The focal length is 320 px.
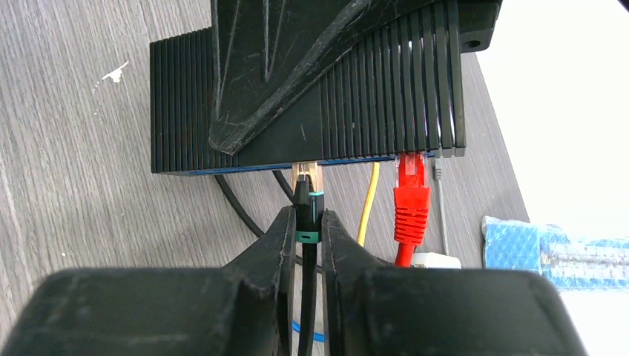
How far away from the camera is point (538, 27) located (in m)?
0.533

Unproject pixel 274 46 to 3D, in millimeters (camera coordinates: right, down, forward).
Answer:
(-16, -50, 120)

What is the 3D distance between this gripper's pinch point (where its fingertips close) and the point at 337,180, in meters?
0.191

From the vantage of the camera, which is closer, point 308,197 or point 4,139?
point 308,197

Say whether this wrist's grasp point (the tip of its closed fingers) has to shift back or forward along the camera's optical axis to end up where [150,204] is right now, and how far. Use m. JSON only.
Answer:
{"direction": "forward", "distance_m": 0.081}

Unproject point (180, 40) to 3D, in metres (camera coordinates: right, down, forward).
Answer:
(-0.063, -0.065, 0.149)

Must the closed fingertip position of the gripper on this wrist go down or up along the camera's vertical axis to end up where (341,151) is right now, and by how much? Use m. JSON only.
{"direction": "up", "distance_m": 0.027}

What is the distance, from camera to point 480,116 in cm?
55.6

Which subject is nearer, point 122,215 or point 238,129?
point 238,129

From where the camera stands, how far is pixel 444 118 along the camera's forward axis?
11.2 centimetres

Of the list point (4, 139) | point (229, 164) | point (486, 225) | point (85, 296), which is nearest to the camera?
point (85, 296)

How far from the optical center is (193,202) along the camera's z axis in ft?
0.817

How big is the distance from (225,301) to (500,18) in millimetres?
702

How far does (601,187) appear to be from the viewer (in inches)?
20.20

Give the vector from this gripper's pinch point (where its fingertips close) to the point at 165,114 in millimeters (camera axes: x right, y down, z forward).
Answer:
(-68, -47, 0)

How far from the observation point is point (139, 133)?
23.7cm

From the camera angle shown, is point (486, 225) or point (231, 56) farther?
point (486, 225)

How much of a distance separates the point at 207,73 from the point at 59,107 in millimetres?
142

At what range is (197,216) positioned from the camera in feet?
0.814

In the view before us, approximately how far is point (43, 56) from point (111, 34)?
0.048 metres

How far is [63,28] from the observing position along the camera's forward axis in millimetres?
223

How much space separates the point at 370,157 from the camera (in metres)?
0.126

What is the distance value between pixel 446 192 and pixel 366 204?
0.728ft

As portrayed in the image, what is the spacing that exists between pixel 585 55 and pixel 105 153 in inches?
25.74

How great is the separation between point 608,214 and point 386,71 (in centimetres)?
60.5

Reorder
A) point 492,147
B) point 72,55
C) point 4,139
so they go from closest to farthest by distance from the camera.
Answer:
point 4,139 < point 72,55 < point 492,147

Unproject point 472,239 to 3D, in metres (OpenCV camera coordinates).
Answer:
(0.227, 0.088, 0.462)
